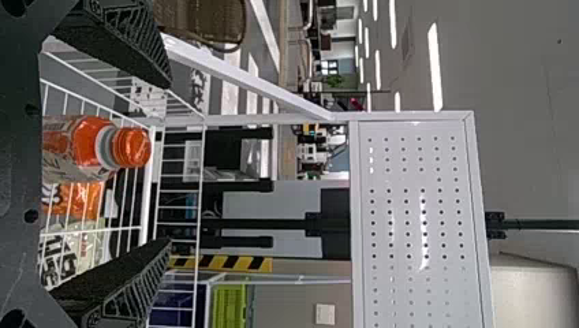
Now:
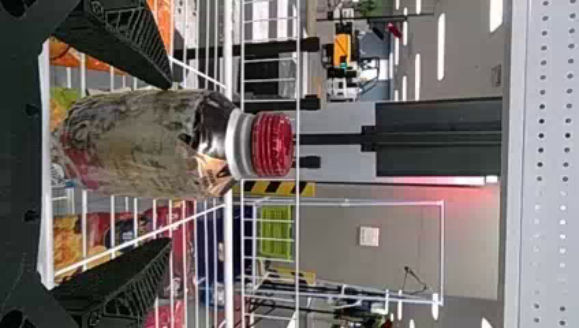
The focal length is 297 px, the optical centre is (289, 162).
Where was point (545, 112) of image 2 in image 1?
[378, 261]
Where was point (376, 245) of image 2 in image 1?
[332, 323]
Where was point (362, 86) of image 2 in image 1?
[332, 151]
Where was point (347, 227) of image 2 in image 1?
[304, 305]
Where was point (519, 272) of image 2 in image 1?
out of view
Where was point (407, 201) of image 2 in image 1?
hidden
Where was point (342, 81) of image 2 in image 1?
[312, 146]
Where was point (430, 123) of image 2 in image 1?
hidden
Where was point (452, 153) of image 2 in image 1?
hidden
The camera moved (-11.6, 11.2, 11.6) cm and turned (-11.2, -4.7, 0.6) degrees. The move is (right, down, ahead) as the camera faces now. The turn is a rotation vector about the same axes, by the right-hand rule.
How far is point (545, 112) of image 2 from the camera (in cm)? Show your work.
In image 1: (378, 261)
Lens distortion: small
With the camera's turn undone = (378, 261) rotated by (11.2, 4.7, -0.6) degrees = (401, 200)
Shift in x = 401 - 545 = -144 px
Pixels from centre = 401 - 289 = 112 px
Depth = (focal length * move right - pixels from centre * move ahead) / shift = (297 * (-11.6) - 112 * 11.6) / (-144) = (-3445.2 - 1299.2) / (-144) = -4744.4 / (-144) = 32.9 cm
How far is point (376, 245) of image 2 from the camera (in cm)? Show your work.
In image 1: (332, 323)
Lens distortion: small
With the camera's turn undone = (332, 323) rotated by (11.2, 4.7, -0.6) degrees = (354, 255)
Shift in x = 354 - 376 = -22 px
Pixels from centre = 354 - 289 = 65 px
Depth = (focal length * move right - pixels from centre * move ahead) / shift = (297 * (-11.6) - 65 * 11.6) / (-22) = (-3445.2 - 754) / (-22) = -4199.2 / (-22) = 190.9 cm
